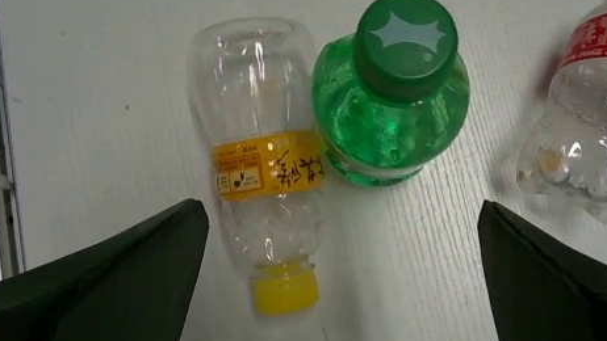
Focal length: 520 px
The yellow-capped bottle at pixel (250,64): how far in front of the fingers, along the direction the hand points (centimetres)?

12.3

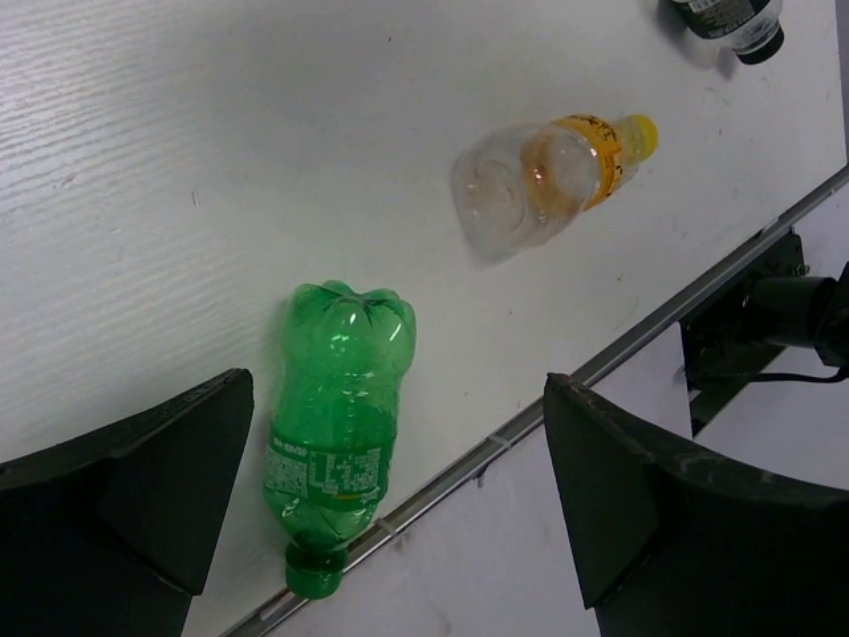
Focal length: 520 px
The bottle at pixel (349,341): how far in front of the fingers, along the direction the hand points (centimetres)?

5.2

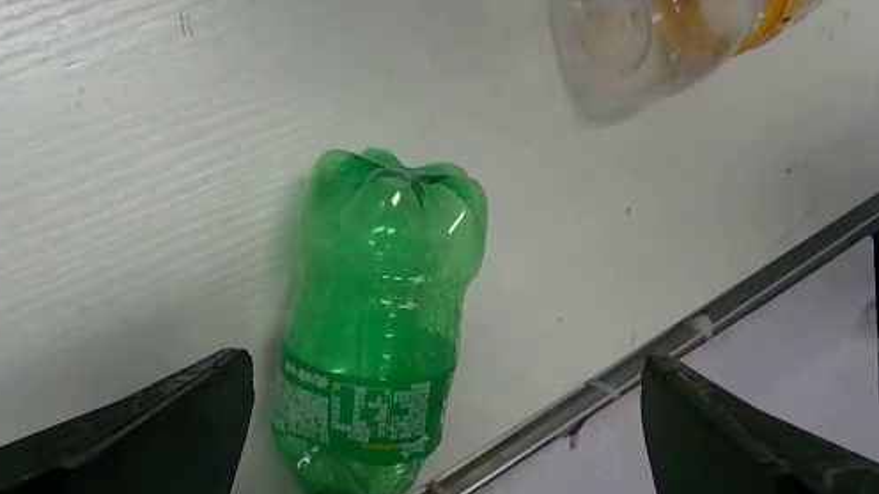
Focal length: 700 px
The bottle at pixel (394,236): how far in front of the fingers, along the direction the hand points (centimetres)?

6.4

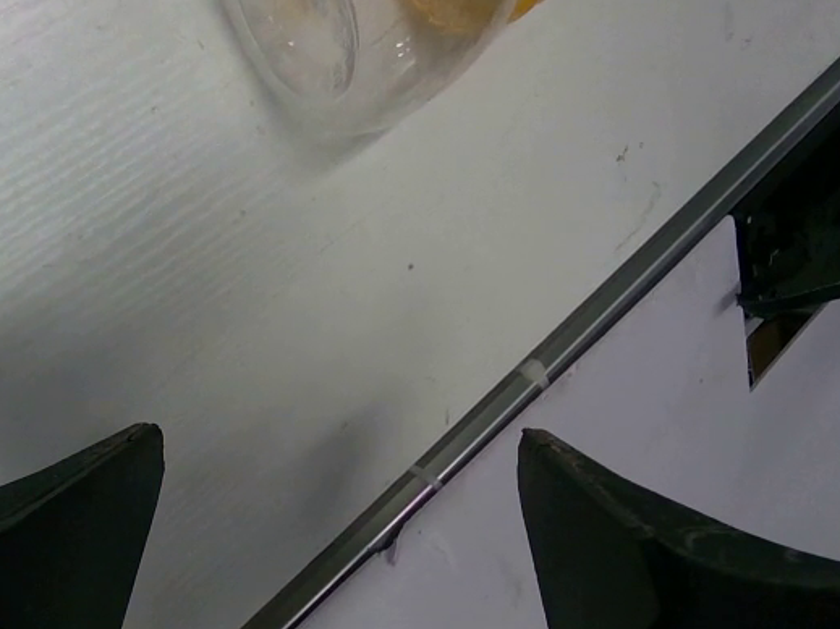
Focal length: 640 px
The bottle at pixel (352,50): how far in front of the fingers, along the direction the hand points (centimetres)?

11.2

